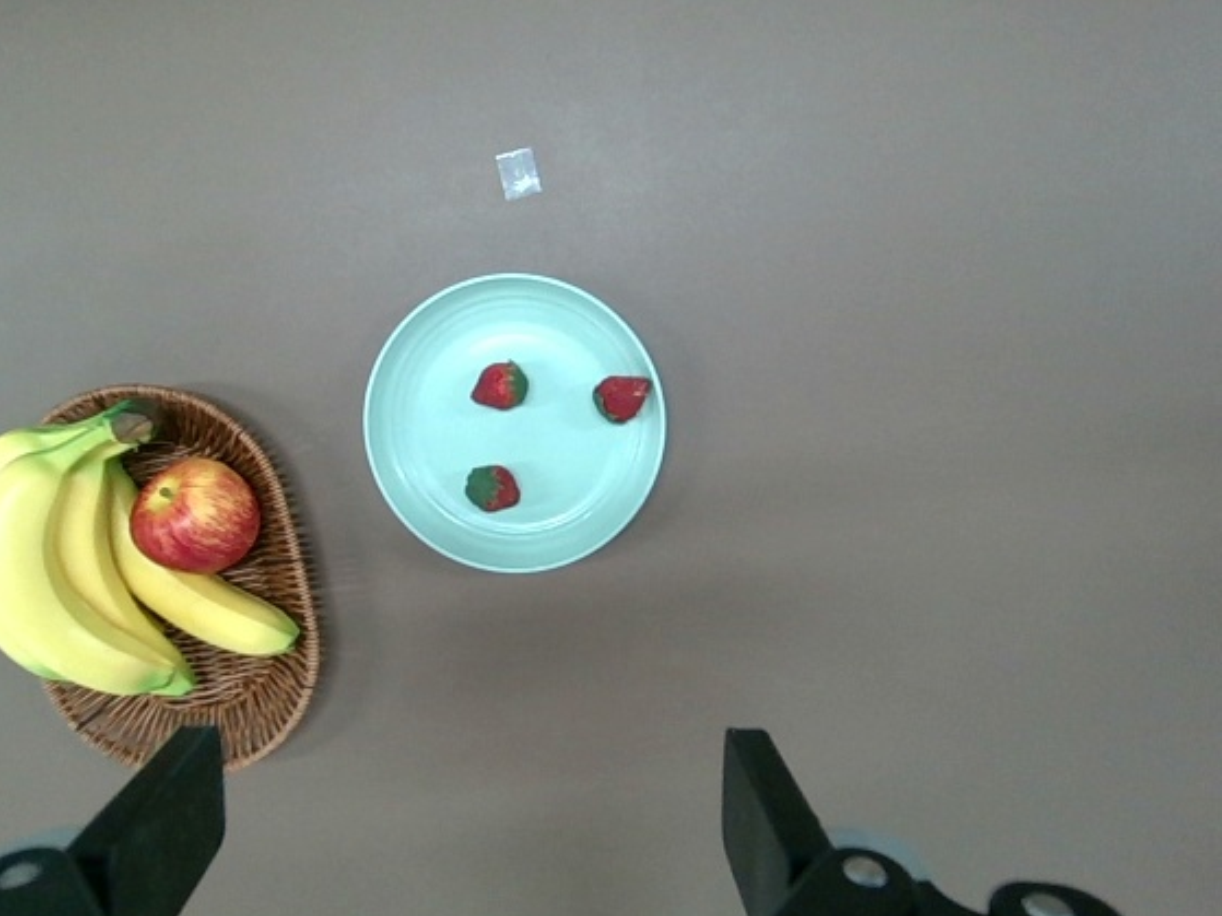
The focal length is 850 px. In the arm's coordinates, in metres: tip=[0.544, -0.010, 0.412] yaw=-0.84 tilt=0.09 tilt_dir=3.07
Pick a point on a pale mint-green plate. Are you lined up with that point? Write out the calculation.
Pale mint-green plate: at (589, 471)
Where the gripper would land: (553, 427)
Offset right in the picture: about 0.024 m
Offset up in the picture: about -0.031 m
Picture right, in the arm's axes = (cos(yaw), sin(yaw)) = (cos(-0.84), sin(-0.84)) = (0.667, -0.745)
Picture up, in the arm's axes = (-sin(yaw), cos(yaw)) = (0.745, 0.667)
Move = offset right * picture right + offset up * picture up = 0.024 * (0.667, -0.745) + (-0.031) * (0.745, 0.667) = (-0.007, -0.039) m
Goal = tip + move = (0.544, -0.010) + (-0.007, -0.039) = (0.537, -0.049) m
Length of the move = sqrt((-0.007)^2 + (-0.039)^2) = 0.040 m
Lined up (within 0.02 m)? 0.040 >= 0.02, so no
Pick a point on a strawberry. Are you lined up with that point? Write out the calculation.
Strawberry: at (621, 394)
Where the gripper would land: (553, 427)
Offset right in the picture: about 0.045 m
Offset up in the picture: about 0.024 m
Picture right, in the arm's axes = (cos(yaw), sin(yaw)) = (cos(-0.84), sin(-0.84)) = (0.667, -0.745)
Picture up, in the arm's axes = (-sin(yaw), cos(yaw)) = (0.745, 0.667)
Move = offset right * picture right + offset up * picture up = 0.045 * (0.667, -0.745) + 0.024 * (0.745, 0.667) = (0.048, -0.018) m
Goal = tip + move = (0.544, -0.010) + (0.048, -0.018) = (0.592, -0.028) m
Length of the move = sqrt(0.048^2 + (-0.018)^2) = 0.051 m
Lined up (within 0.02 m)? 0.051 >= 0.02, so no
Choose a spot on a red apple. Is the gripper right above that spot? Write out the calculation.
Red apple: at (195, 521)
Where the gripper would land: (553, 427)
Offset right in the picture: about -0.227 m
Offset up in the picture: about -0.050 m
Picture right, in the arm's axes = (cos(yaw), sin(yaw)) = (cos(-0.84), sin(-0.84)) = (0.667, -0.745)
Picture up, in the arm's axes = (-sin(yaw), cos(yaw)) = (0.745, 0.667)
Move = offset right * picture right + offset up * picture up = -0.227 * (0.667, -0.745) + (-0.050) * (0.745, 0.667) = (-0.189, 0.136) m
Goal = tip + move = (0.544, -0.010) + (-0.189, 0.136) = (0.355, 0.126) m
Length of the move = sqrt((-0.189)^2 + 0.136^2) = 0.233 m
Lined up (within 0.02 m)? 0.233 >= 0.02, so no
